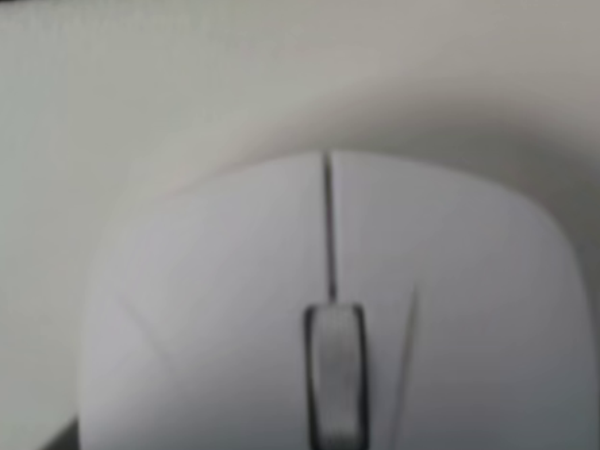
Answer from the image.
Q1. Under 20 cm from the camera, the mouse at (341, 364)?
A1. yes

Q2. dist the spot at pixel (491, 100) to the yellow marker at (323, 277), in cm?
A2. I don't see the yellow marker anywhere in the frame.

